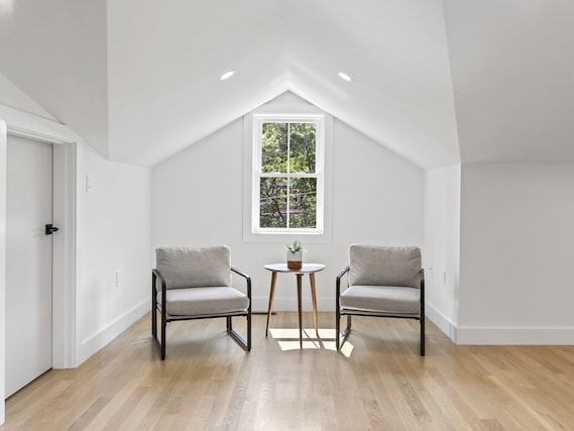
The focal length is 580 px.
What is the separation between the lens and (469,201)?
499 cm

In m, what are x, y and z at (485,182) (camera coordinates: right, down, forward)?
(1.73, -0.29, 4.98)

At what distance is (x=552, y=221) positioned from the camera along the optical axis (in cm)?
500

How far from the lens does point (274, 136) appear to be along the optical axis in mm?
6727

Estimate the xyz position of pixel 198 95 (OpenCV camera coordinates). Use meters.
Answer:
(-0.72, -0.97, 4.67)

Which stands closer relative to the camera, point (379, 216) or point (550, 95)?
point (550, 95)

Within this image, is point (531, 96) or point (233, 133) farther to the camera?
point (233, 133)

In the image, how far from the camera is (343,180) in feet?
21.5

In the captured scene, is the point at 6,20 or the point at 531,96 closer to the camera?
the point at 6,20

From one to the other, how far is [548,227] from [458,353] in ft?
4.57

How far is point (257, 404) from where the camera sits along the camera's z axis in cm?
352

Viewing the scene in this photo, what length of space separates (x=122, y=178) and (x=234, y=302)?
1.68 meters

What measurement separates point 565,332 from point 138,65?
4.11 meters

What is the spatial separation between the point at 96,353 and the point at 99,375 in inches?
23.6

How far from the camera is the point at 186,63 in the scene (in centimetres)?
384

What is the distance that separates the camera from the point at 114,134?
4288 mm

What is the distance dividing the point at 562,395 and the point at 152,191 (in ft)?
15.0

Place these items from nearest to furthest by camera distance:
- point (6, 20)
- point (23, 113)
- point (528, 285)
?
1. point (6, 20)
2. point (23, 113)
3. point (528, 285)

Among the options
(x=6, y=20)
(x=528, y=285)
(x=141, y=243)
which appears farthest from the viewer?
(x=141, y=243)

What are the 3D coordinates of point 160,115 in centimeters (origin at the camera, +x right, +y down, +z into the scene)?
(-100, -79, 459)

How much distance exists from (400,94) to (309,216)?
2.66 m

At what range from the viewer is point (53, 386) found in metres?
3.84

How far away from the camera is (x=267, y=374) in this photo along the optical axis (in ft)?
13.5
